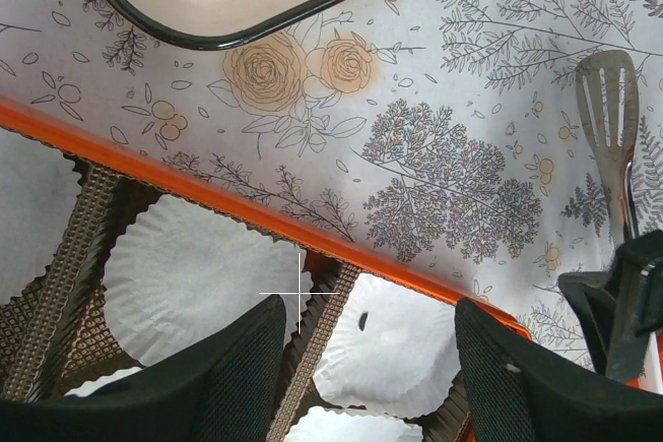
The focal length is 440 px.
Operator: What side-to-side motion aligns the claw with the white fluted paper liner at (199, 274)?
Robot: 0.085 m left
